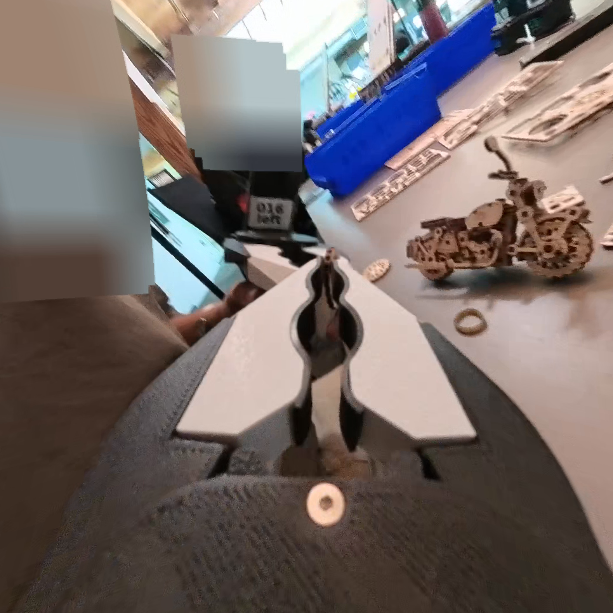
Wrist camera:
more remote of the surface at 426,252 and the blue bin at 379,125	blue bin at 379,125
camera depth of the part-built wooden motorcycle at 520,242 (inches)	7.4
camera-to-surface at 602,381 distance (inches)	5.1
the surface at 548,336 camera depth (inches)	6.3
direct distance the part-built wooden motorcycle at 520,242–the blue bin at 379,125 (inches)	20.8
